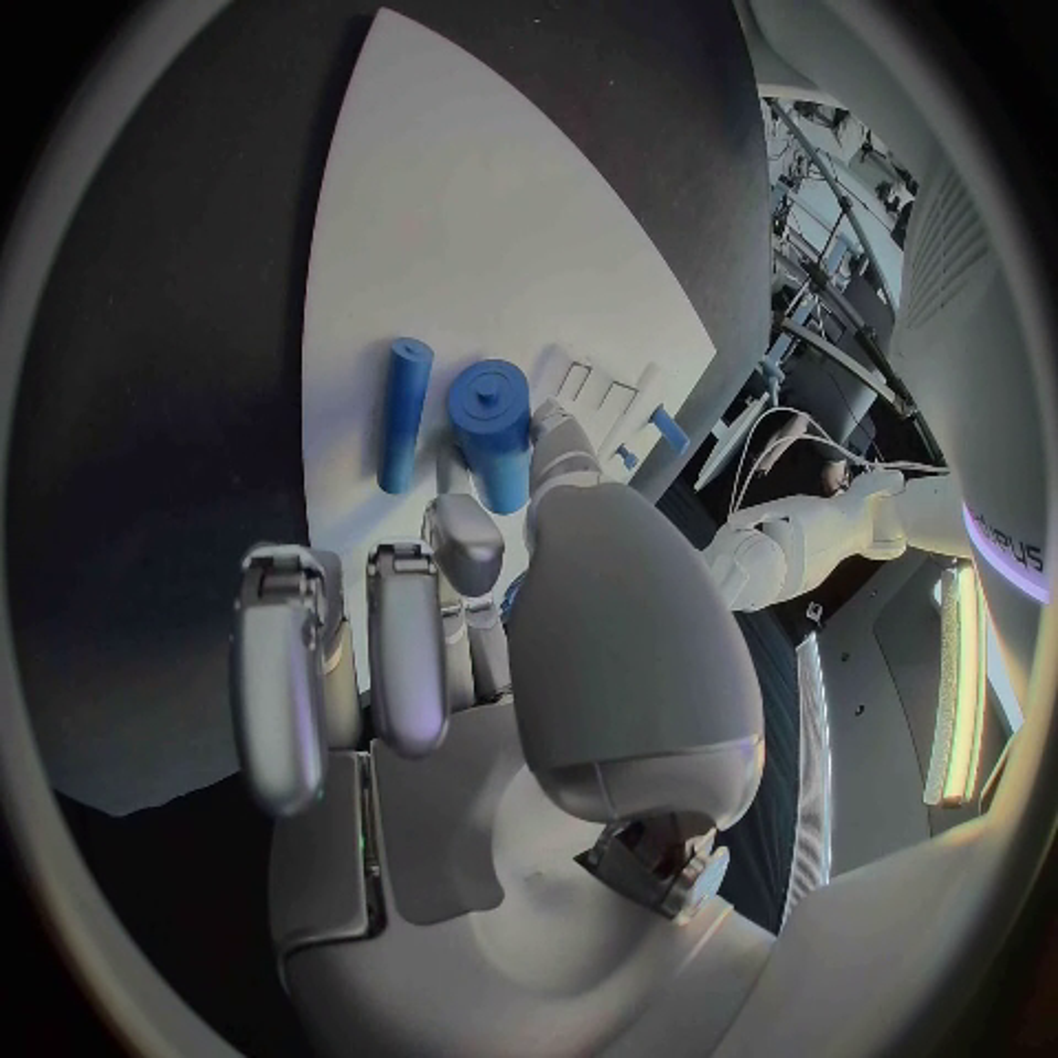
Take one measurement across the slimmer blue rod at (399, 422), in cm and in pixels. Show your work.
Actual size: about 5.0 cm
Opposite edges: (388, 491), (414, 339)
Size in the image = sqrt((414 - 388)^2 + (491 - 339)^2) = 154 px
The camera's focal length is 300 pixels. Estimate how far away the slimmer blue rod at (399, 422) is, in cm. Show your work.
Depth = focal length * actual size / size in the image = 300 * 5.0 / 154 = 9.7 cm
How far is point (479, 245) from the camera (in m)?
0.084
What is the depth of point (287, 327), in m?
0.065
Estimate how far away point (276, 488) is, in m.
0.094
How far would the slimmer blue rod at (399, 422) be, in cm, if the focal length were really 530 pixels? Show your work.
Depth = focal length * actual size / size in the image = 530 * 5.0 / 154 = 17.2 cm
